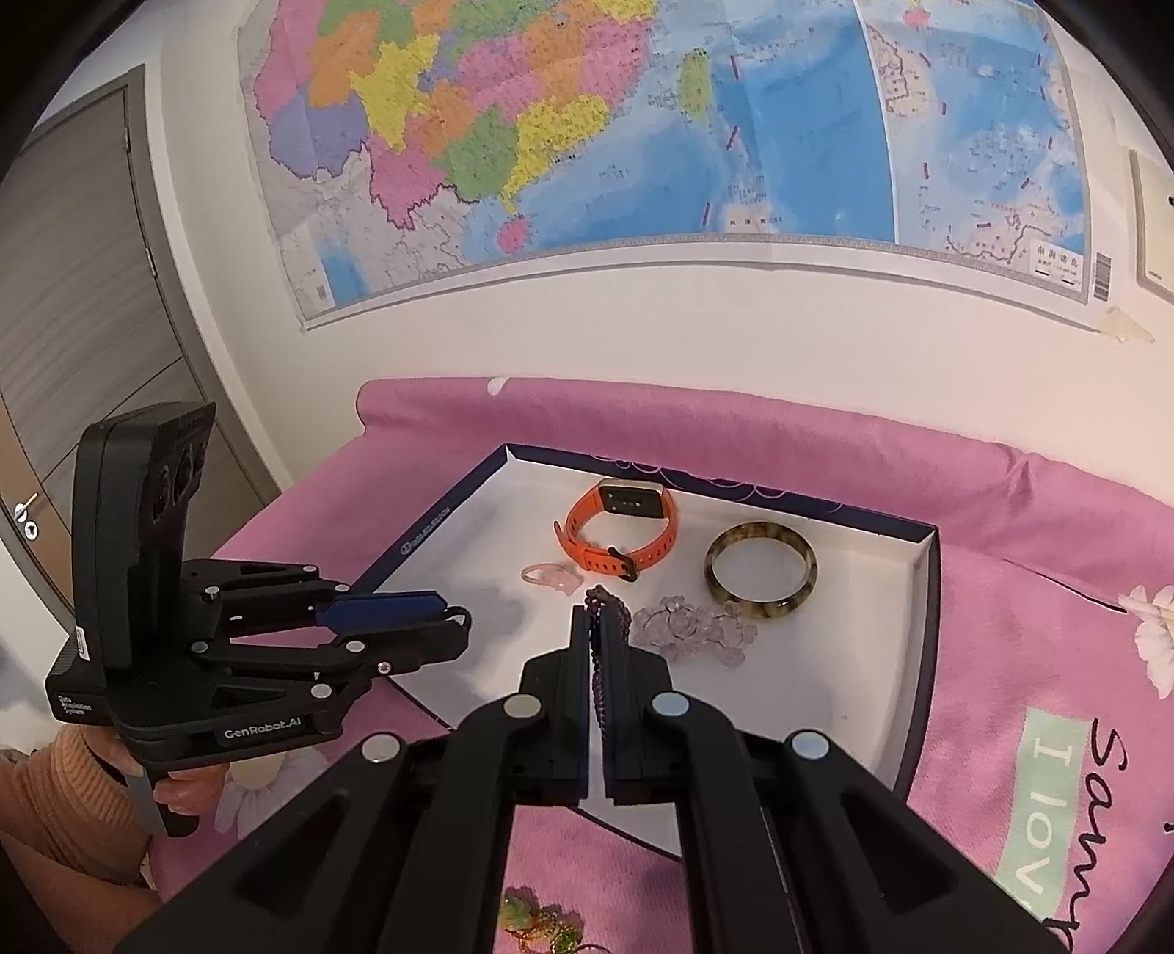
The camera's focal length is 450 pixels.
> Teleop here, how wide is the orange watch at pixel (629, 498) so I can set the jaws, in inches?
2.7 in
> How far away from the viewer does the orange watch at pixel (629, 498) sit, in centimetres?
27.4 cm
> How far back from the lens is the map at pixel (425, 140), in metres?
0.277 m
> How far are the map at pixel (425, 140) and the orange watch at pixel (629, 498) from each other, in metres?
0.359 m
